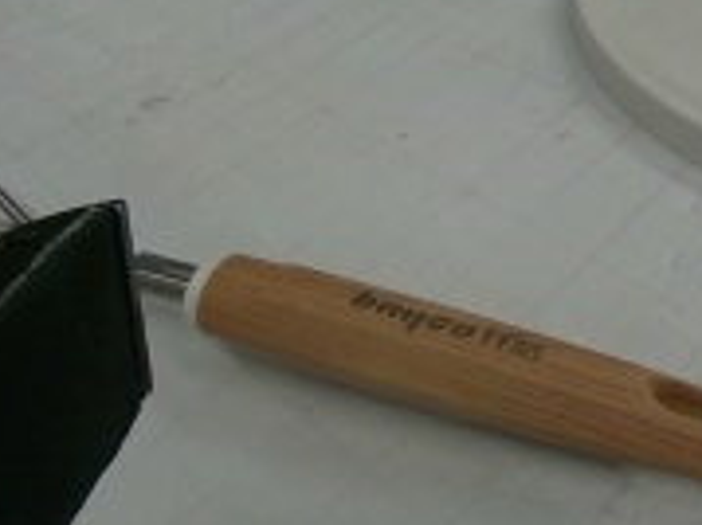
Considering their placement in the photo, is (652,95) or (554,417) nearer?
(554,417)

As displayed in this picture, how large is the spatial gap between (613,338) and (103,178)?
0.485 feet

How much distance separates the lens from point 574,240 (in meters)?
0.197

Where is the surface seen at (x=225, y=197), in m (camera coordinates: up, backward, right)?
(0.018, -0.231, -0.032)

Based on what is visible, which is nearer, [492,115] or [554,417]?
[554,417]

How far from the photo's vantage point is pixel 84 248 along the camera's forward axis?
0.272 ft

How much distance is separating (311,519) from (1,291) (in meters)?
0.102

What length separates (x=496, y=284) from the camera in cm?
19.3

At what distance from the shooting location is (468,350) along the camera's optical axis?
0.158 metres

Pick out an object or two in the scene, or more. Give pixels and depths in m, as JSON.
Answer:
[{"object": "wooden handle", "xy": [500, 366], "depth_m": 0.155}]

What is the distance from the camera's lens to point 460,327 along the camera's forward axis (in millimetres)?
162

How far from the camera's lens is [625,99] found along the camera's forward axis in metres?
0.224

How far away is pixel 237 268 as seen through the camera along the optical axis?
0.590 feet

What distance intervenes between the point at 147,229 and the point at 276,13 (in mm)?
105

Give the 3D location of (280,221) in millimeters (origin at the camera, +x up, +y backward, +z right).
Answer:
(11, -221, -17)

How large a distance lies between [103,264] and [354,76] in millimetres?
185

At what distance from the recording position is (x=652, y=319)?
0.178 m

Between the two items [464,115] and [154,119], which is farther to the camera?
[154,119]
